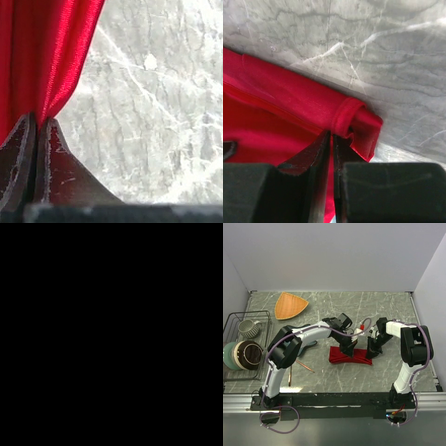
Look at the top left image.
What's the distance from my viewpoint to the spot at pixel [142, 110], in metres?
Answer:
0.244 metres
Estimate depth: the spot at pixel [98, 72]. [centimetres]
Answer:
22.4 centimetres
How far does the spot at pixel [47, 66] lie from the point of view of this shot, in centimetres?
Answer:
13.9 centimetres
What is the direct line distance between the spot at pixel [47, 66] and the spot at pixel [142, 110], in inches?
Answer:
4.5 inches
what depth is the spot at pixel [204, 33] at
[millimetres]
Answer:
263 millimetres
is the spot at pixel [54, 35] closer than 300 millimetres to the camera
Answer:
Yes
